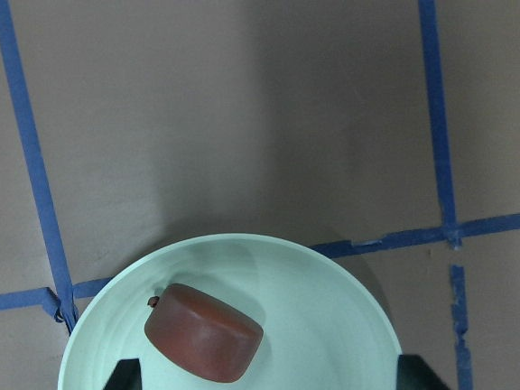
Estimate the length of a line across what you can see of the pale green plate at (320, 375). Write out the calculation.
Physical size ~ 17.5 cm
Edges: (72, 333), (394, 333)
Apparent size = 394 - 72 = 322 px
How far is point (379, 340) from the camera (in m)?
0.240
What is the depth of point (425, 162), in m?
0.250
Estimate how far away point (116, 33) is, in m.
0.235
